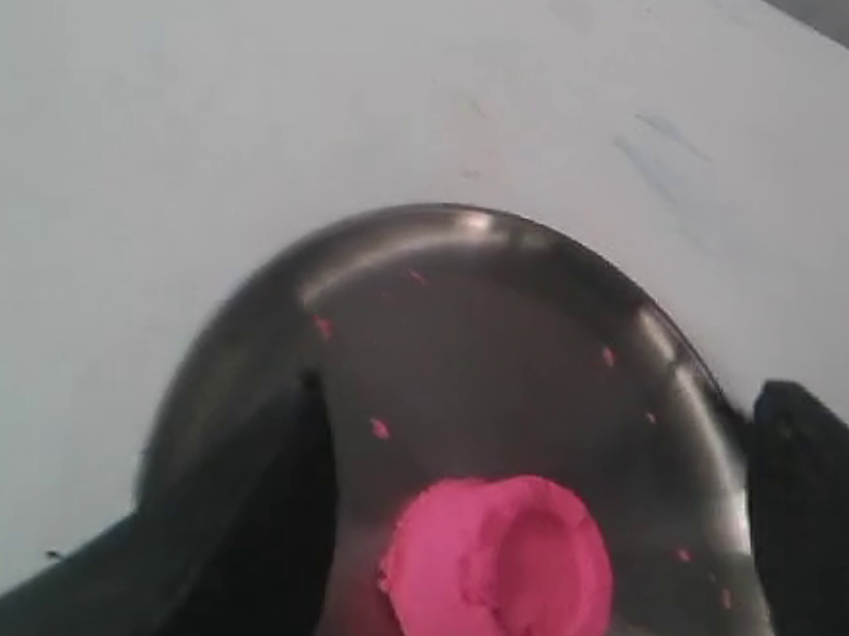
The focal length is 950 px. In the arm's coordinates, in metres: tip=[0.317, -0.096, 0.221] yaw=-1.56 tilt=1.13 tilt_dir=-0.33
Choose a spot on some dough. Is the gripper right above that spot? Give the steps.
Dough: at (499, 582)
Going straight down, the gripper lands: below the picture
Gap right in the picture ≈ 0.105 m
Gap up in the picture ≈ 0.040 m
Picture right, in the arm's axes = (cos(yaw), sin(yaw)) = (cos(-1.56), sin(-1.56)) = (0.011, -1.000)
Picture up, in the arm's axes = (-sin(yaw), cos(yaw)) = (1.000, 0.011)
Move = gap right * picture right + gap up * picture up = 0.105 * (0.011, -1.000) + 0.040 * (1.000, 0.011) = (0.041, -0.105) m
Target = tip + move = (0.317, -0.096) + (0.041, -0.105) = (0.358, -0.201) m
Distance to move = sqrt(0.041^2 + (-0.105)^2) = 0.113 m
Lined up (within 0.02 m)? 0.113 >= 0.02, so no
